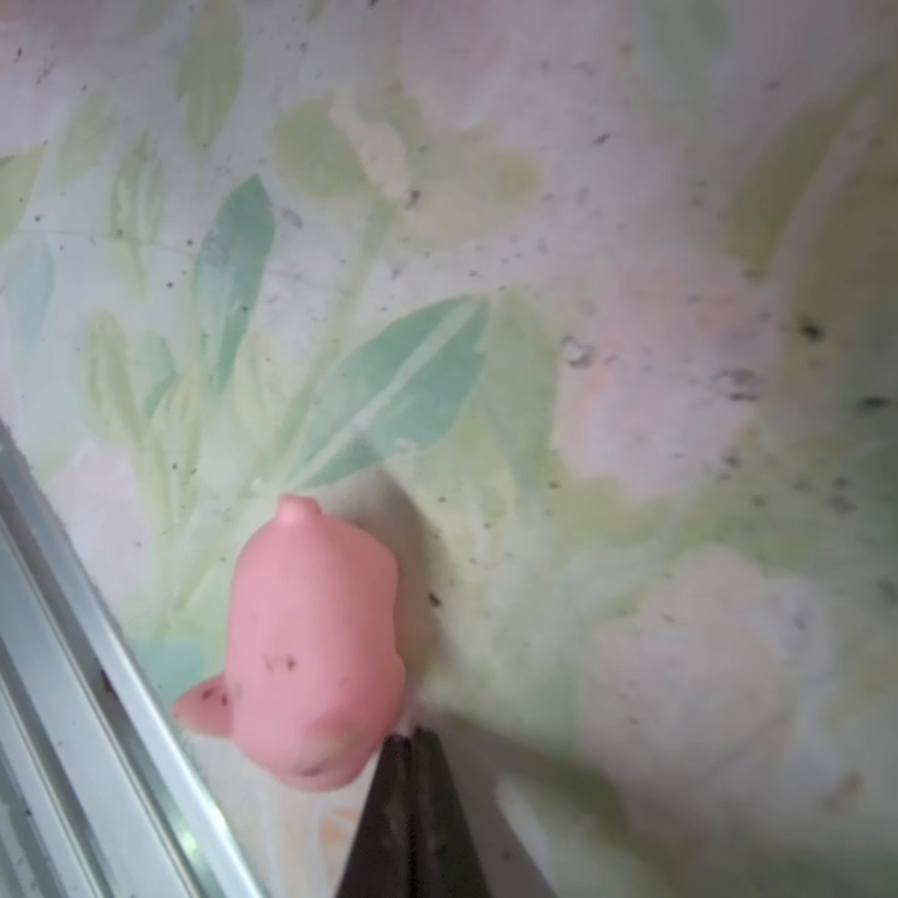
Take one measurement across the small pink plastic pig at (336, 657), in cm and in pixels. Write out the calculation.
Real span ~ 3.4 cm
Opposite edges: (230, 611), (403, 687)
Span in the image = sqrt((403 - 230)**2 + (687 - 611)**2) = 189 px
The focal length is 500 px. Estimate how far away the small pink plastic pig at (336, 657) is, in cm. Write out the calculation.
Depth = focal length * real span / span in the image = 500 * 3.4 / 189 = 9.0 cm
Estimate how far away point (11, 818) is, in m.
0.15
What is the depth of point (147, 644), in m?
0.13
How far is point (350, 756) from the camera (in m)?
0.09
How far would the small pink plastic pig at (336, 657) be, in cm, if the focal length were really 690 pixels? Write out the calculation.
Depth = focal length * real span / span in the image = 690 * 3.4 / 189 = 12.4 cm
